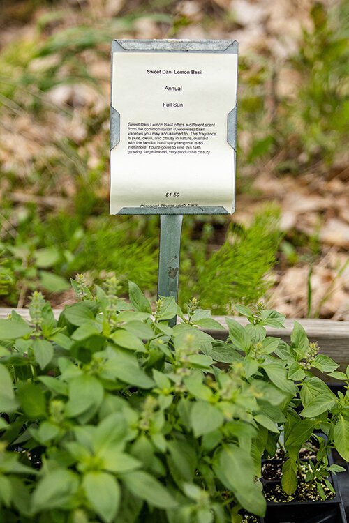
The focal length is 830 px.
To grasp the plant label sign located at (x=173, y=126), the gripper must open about 11.1 centimeters.
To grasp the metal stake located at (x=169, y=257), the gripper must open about 1.9 centimeters.
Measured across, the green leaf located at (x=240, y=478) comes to 2.4 centimeters.
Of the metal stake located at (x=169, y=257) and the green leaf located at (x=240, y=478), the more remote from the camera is the metal stake.
